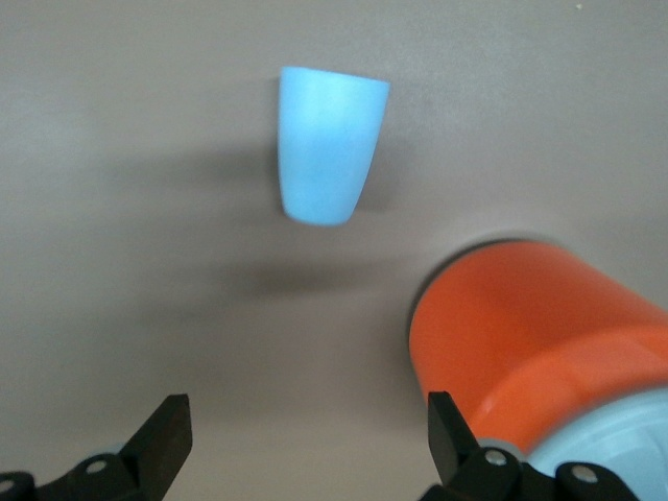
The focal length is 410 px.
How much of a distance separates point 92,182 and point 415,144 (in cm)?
27.5

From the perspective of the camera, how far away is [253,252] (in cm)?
35.9

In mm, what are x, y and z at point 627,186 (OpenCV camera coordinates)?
(244, -55, 335)

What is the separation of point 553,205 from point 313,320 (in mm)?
234

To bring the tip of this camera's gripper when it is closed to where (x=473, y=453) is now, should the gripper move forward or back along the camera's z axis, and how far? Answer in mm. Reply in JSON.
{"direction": "back", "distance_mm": 55}

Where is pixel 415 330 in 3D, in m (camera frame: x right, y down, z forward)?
(0.067, 0.066, 0.342)

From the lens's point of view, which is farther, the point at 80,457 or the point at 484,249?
the point at 80,457

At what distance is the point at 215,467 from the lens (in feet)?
1.420

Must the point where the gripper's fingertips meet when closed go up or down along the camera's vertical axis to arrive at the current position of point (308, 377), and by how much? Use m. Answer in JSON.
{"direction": "down", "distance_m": 0.063}

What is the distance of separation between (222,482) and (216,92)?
0.400 meters

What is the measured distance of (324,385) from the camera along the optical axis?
400 millimetres

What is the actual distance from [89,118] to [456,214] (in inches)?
12.40

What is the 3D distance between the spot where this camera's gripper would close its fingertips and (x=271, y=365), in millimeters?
241

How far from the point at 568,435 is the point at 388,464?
0.969 feet

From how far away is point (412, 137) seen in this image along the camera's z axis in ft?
1.073

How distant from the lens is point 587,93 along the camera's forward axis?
0.314 m

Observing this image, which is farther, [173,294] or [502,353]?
[173,294]

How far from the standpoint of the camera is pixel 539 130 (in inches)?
12.73

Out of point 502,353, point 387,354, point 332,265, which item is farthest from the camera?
point 387,354

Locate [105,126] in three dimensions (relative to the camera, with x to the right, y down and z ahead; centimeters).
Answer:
(-18.9, -10.3, 32.9)

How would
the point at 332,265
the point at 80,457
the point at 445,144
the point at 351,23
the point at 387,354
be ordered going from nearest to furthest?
the point at 351,23
the point at 445,144
the point at 332,265
the point at 387,354
the point at 80,457

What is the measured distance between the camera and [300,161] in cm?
29.8

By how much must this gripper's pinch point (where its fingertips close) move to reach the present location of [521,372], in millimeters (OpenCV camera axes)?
(107, 3, 46)

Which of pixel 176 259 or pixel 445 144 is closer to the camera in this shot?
pixel 445 144

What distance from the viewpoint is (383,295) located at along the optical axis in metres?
0.369

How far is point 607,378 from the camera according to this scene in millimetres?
184

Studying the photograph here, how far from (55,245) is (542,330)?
15.57 inches
